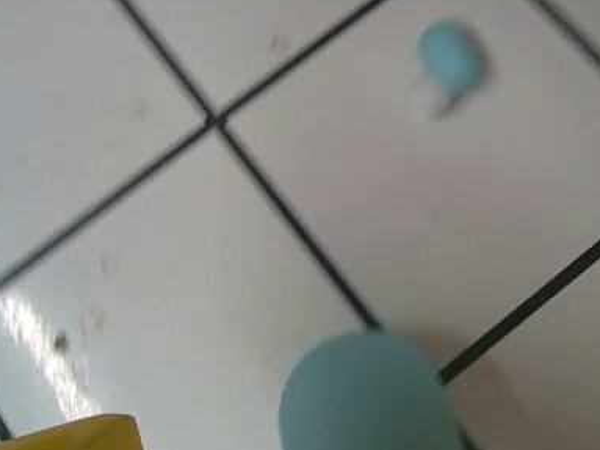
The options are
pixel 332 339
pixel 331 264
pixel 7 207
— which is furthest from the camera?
pixel 7 207

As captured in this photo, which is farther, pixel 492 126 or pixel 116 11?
pixel 116 11

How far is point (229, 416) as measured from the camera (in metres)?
0.172

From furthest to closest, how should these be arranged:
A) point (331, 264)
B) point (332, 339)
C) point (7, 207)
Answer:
point (7, 207) > point (331, 264) > point (332, 339)

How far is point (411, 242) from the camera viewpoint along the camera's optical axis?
0.172m

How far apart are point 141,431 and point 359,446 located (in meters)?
0.064

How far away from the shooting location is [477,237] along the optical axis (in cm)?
16.9

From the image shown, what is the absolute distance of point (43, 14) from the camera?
0.209m

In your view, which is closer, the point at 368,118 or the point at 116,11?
the point at 368,118

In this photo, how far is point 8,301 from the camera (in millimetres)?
190

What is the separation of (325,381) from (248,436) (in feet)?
0.107

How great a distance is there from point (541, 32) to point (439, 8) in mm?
32

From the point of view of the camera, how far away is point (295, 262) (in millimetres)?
177

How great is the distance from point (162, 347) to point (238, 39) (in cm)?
9.5

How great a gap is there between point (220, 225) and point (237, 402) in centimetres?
5.0

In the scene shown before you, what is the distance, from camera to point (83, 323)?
0.606 feet

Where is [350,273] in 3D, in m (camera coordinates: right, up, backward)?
(0.014, -0.014, -0.173)

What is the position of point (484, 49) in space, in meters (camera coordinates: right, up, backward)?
(0.055, 0.053, -0.180)

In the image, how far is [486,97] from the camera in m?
0.177

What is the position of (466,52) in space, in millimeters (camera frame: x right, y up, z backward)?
(47, 48, -169)

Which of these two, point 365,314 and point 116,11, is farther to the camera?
point 116,11

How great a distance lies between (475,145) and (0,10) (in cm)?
16.1

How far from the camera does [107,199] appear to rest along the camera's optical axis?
19.2 centimetres
